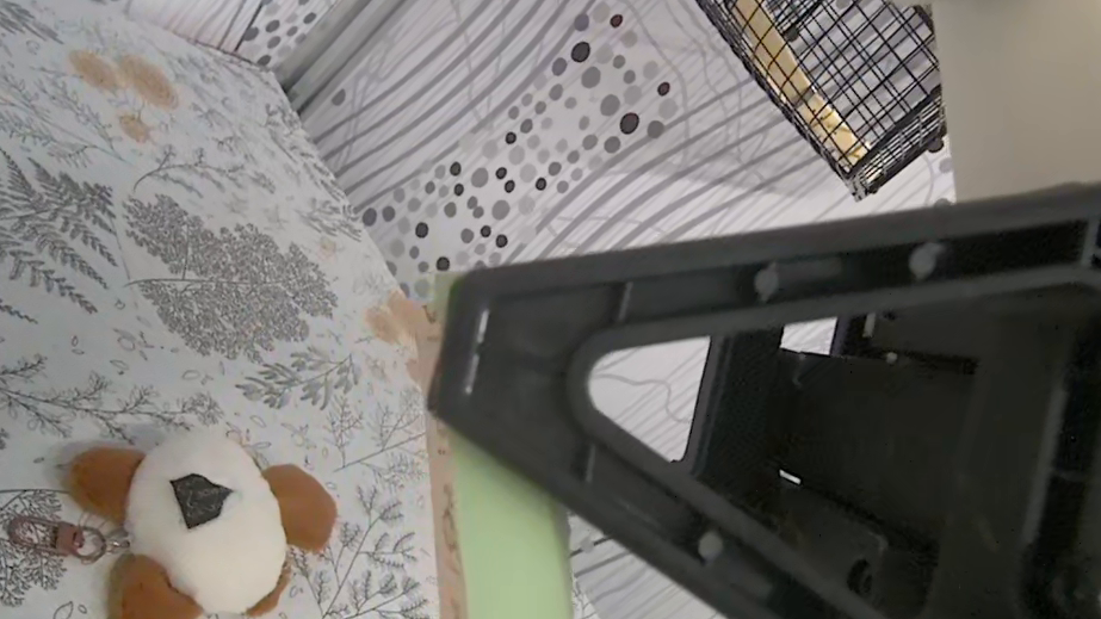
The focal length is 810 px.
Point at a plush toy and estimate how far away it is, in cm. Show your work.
Location: (212, 514)
Edge pixels: (130, 543), (327, 492)
Span in the image = sqrt((327 - 130)**2 + (543 - 492)**2) = 203 px
True span ~ 8.4 cm
Depth = focal length * true span / span in the image = 810 * 8.4 / 203 = 33.5 cm
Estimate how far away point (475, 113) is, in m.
0.68
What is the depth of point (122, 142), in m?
0.45
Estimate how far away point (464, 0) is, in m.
0.67
